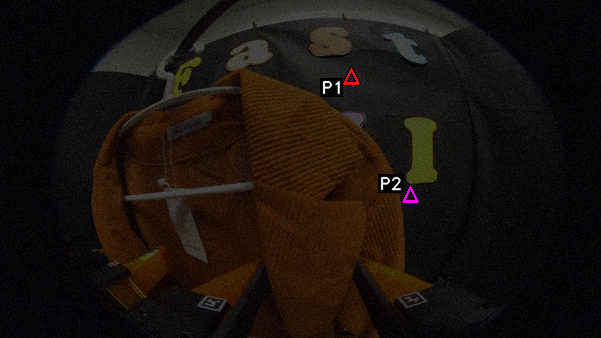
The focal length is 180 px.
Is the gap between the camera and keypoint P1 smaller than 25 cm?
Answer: No.
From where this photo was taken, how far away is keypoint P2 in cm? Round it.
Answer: 57 cm.
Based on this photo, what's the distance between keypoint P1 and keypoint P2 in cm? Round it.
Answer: 59 cm.
